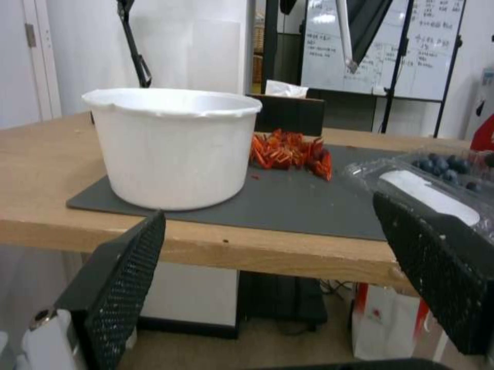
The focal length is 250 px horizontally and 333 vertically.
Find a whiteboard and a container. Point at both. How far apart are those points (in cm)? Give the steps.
Whiteboard: at (435, 23), depth: about 227.7 cm
Container: at (175, 145), depth: about 25.7 cm
Gap in the image plane: about 210.8 cm
Depth gap = 227.7 - 25.7 = 202.0 cm
Straight-line distance = sqrt(gap in the image plane^2 + depth gap^2) = sqrt(210.8^2 + 202.0^2) = 292.0 cm
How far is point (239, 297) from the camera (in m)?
1.229
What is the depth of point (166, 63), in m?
0.844
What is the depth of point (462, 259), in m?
0.070
